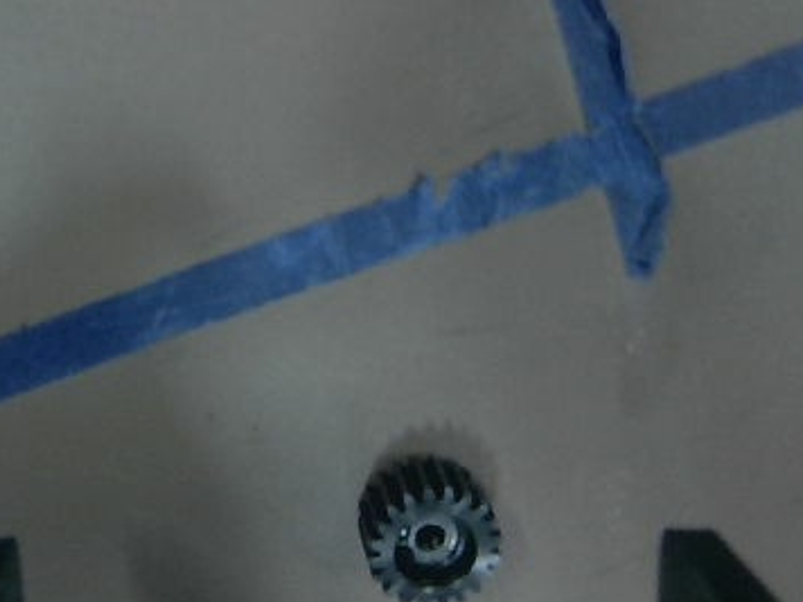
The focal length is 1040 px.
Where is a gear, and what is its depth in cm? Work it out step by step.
Pixel: (422, 517)
Opposite edges: (366, 551), (493, 509)
Size in the image = √((493 − 366)² + (551 − 509)²) = 134 px
Actual size ≈ 2.2 cm
Distance = focal length × actual size ÷ size in the image = 1040 × 2.2 ÷ 134 = 17.1 cm
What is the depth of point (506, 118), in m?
0.162
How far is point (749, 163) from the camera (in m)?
0.166
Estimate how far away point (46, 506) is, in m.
0.171
